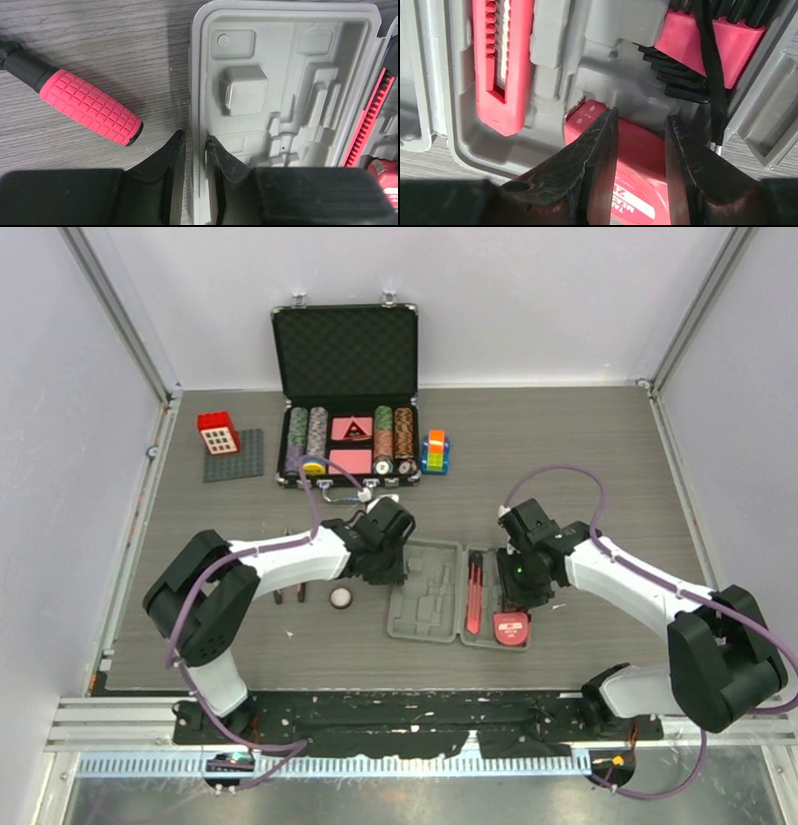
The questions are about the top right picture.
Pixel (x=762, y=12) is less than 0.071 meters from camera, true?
No.
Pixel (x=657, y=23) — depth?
About 0.127 meters.
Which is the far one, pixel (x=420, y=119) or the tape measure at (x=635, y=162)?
Pixel (x=420, y=119).
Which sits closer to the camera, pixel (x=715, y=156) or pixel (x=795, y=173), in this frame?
Pixel (x=715, y=156).
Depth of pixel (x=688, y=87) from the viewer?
About 0.145 meters.
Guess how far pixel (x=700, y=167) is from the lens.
About 0.087 meters.
